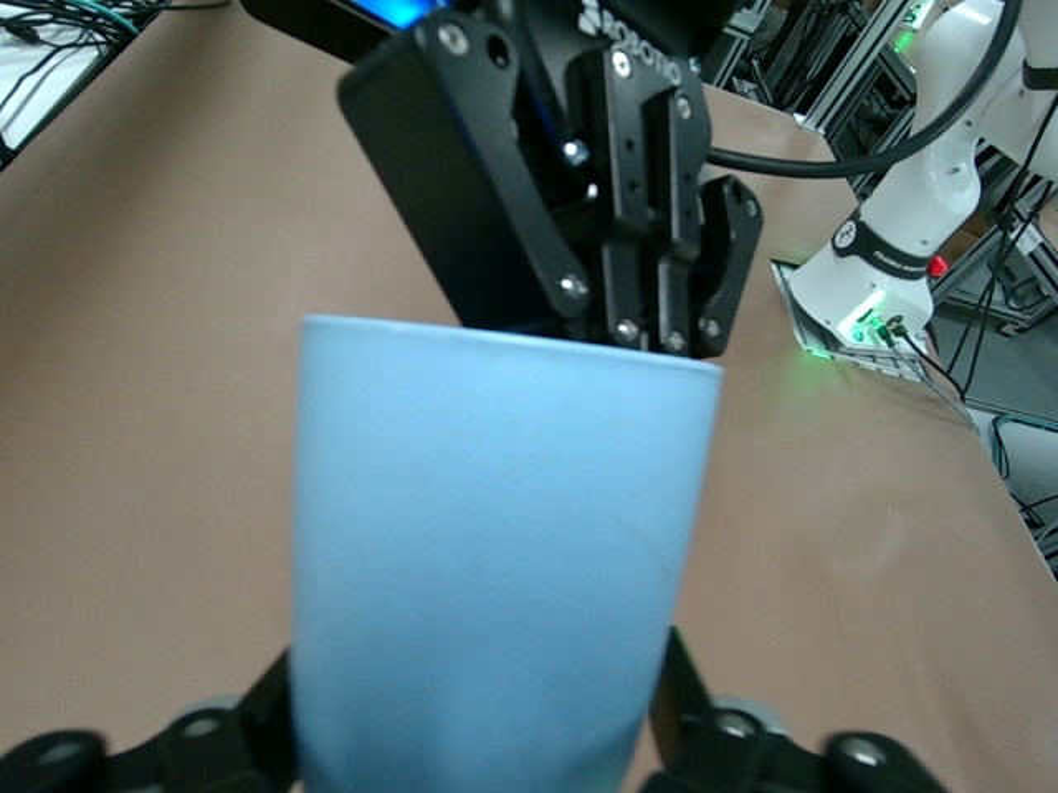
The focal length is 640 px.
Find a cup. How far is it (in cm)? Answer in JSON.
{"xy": [498, 486], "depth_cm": 9.8}
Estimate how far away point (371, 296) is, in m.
0.67
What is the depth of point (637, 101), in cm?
15.5
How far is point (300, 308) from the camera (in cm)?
63.3
